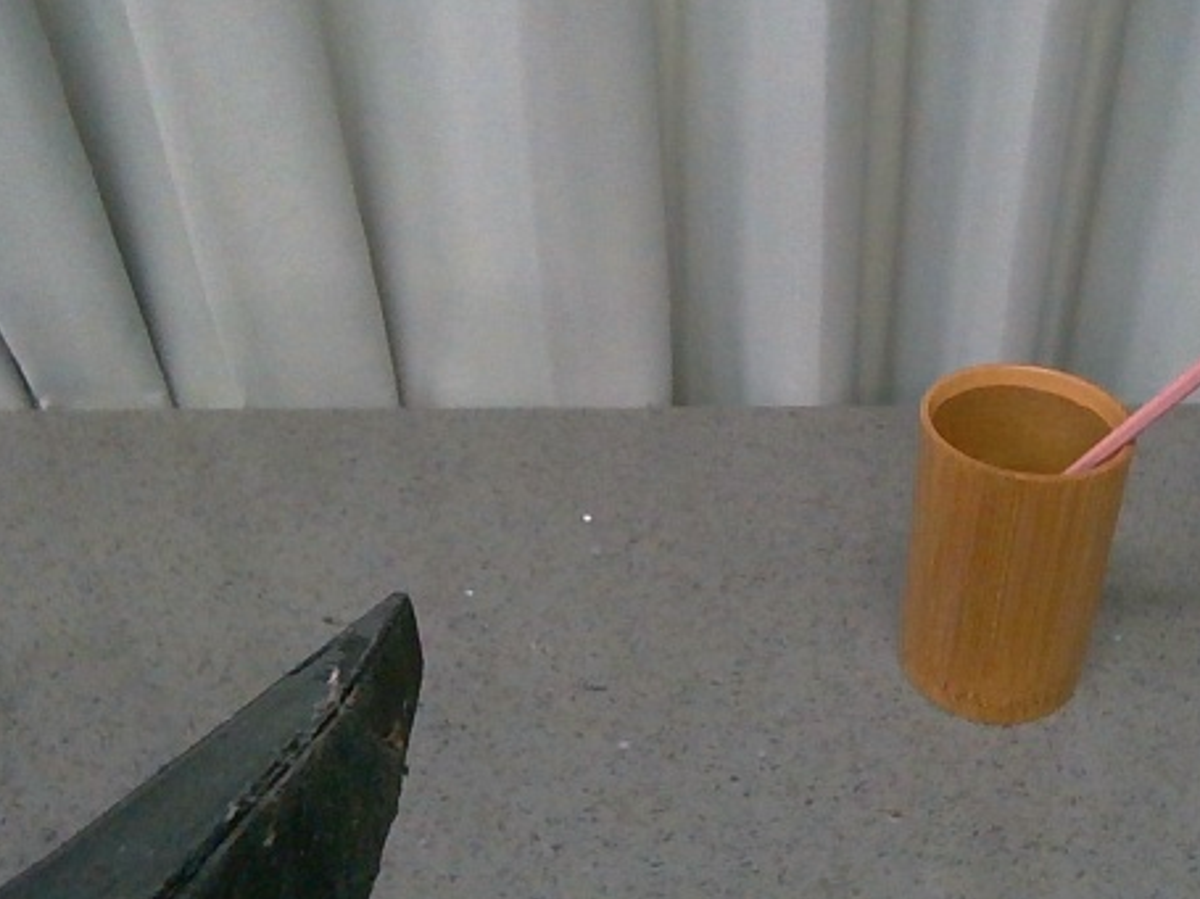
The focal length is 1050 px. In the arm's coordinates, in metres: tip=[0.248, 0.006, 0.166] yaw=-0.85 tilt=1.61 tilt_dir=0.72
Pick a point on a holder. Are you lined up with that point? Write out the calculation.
Holder: pixel (1014, 547)
Spot straight below the gripper: below the image
Offset right in the image: about 0.086 m
Offset up in the image: about 0.237 m
Image right, in the arm's axes = (cos(yaw), sin(yaw)) = (cos(-0.85), sin(-0.85)) = (0.660, -0.751)
Image up, in the arm's axes = (-sin(yaw), cos(yaw)) = (0.751, 0.660)
Move = offset right * image right + offset up * image up = 0.086 * (0.660, -0.751) + 0.237 * (0.751, 0.660) = (0.235, 0.092) m
New position = tip + move = (0.248, 0.006) + (0.235, 0.092) = (0.483, 0.098) m
Length of the move = sqrt(0.235^2 + 0.092^2) = 0.252 m
Lined up (within 0.02 m)? 0.252 >= 0.02, so no
